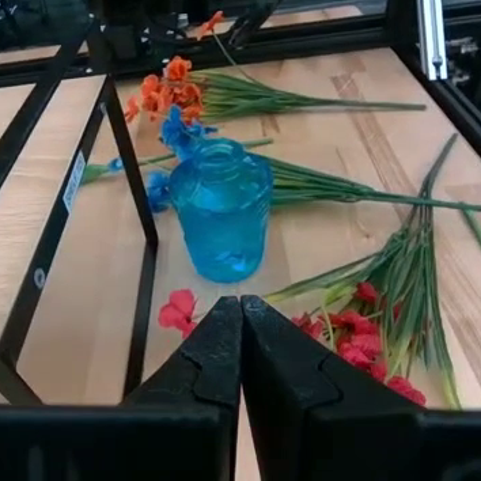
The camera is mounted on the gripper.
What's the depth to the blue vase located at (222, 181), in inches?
about 11.2 in
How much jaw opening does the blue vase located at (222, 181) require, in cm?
about 6.6 cm
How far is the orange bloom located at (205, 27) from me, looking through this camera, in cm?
about 60.4 cm
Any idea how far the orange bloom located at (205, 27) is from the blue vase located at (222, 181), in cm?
about 40.9 cm
